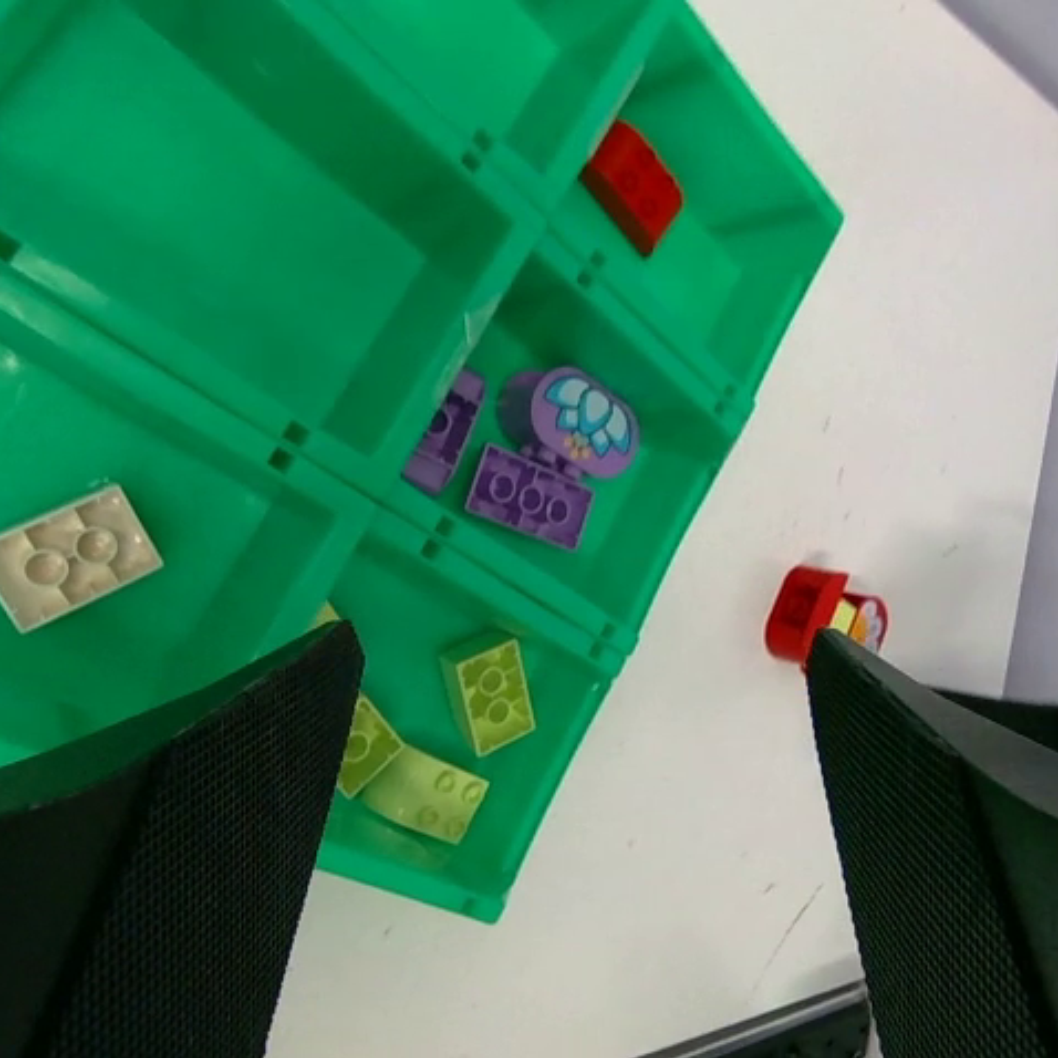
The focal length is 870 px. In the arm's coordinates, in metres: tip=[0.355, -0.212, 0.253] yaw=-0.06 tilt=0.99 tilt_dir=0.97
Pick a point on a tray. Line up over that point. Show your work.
Tray: pixel (200, 200)
Spot straight below the gripper: (224, 539)
Offset right in the picture ~ -0.007 m
Offset up in the picture ~ 0.126 m
Picture right, in the arm's axes = (cos(yaw), sin(yaw)) = (cos(-0.06), sin(-0.06)) = (0.998, -0.060)
Picture up, in the arm's axes = (-sin(yaw), cos(yaw)) = (0.060, 0.998)
Move = offset right * picture right + offset up * picture up = -0.007 * (0.998, -0.060) + 0.126 * (0.060, 0.998) = (0.001, 0.126) m
New position = tip + move = (0.355, -0.212) + (0.001, 0.126) = (0.356, -0.086) m
Length of the move = sqrt(0.001**2 + 0.126**2) = 0.126 m
Lined up to begin with (within 0.02 m)? 0.126 >= 0.02, so no
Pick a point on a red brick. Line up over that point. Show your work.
Red brick: pixel (634, 182)
Spot straight below the gripper: (224, 539)
Offset right in the picture ~ 0.181 m
Offset up in the picture ~ 0.165 m
Picture right, in the arm's axes = (cos(yaw), sin(yaw)) = (cos(-0.06), sin(-0.06)) = (0.998, -0.060)
Picture up, in the arm's axes = (-sin(yaw), cos(yaw)) = (0.060, 0.998)
Move = offset right * picture right + offset up * picture up = 0.181 * (0.998, -0.060) + 0.165 * (0.060, 0.998) = (0.191, 0.154) m
New position = tip + move = (0.355, -0.212) + (0.191, 0.154) = (0.546, -0.058) m
Length of the move = sqrt(0.191**2 + 0.154**2) = 0.245 m
Lined up to begin with (within 0.02 m)? 0.245 >= 0.02, so no
